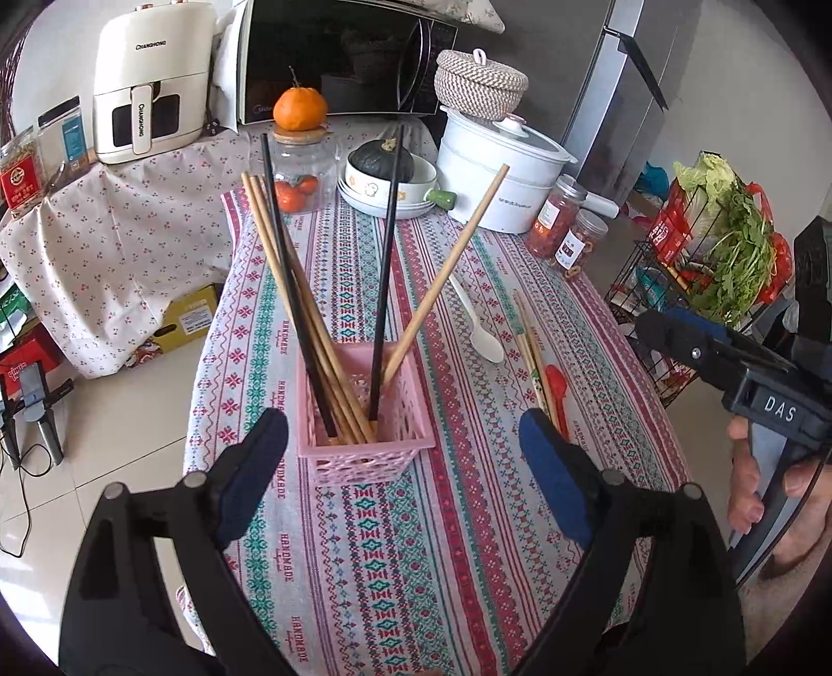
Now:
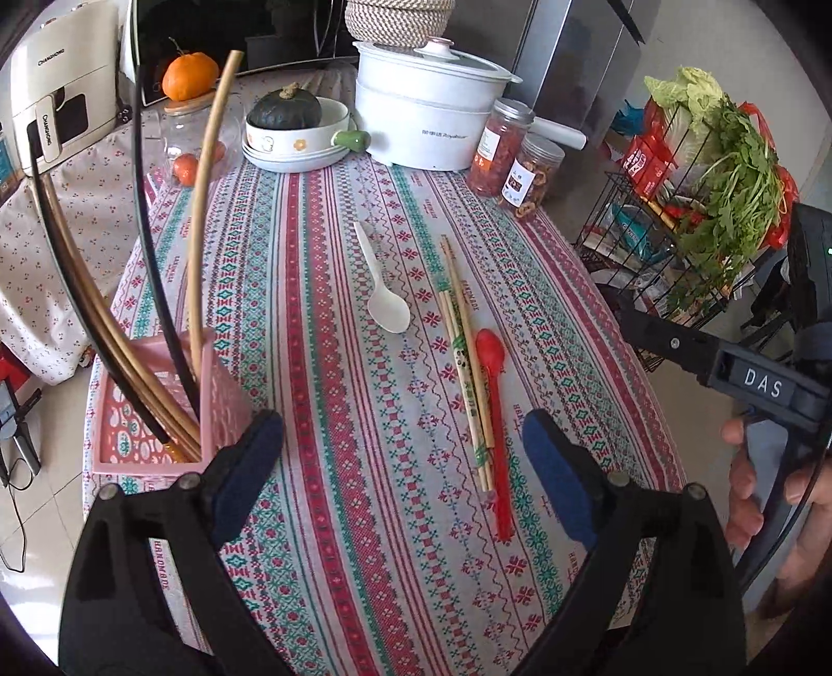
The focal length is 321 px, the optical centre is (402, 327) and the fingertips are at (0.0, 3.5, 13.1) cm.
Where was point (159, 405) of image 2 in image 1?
[345, 403]
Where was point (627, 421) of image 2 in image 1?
[650, 438]
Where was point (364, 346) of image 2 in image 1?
[469, 371]
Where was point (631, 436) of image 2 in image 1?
[653, 449]
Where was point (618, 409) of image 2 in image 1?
[643, 428]
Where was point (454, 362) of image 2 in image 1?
[533, 387]
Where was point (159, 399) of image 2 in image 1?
[346, 397]
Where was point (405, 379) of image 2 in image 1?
[501, 398]
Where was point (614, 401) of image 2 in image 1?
[640, 423]
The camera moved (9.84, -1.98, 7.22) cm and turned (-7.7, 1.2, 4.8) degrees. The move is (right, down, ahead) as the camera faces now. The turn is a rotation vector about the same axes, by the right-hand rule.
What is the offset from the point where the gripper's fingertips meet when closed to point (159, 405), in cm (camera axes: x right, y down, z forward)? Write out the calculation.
In image 1: (345, 403)
Lens distortion: too large to triangulate
Estimated depth: about 13.9 cm
Right of the camera: about -13.7 cm
Down from the camera: about 4.4 cm
From the fingertips = (right, down, depth) - fingertips = (-13.7, 4.4, 13.9) - (0.0, 3.5, 13.1) = (-13.7, 0.9, 0.8) cm
Between the fingers? no
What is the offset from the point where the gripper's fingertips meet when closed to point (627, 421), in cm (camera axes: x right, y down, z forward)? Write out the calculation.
In image 1: (650, 438)
Lens distortion: too large to triangulate
Estimated depth: about 25.2 cm
Right of the camera: about 22.6 cm
Down from the camera: about 9.5 cm
From the fingertips = (right, down, depth) - fingertips = (22.6, 9.5, 25.2) - (0.0, 3.5, 13.1) = (22.6, 6.0, 12.1) cm
Between the fingers? no
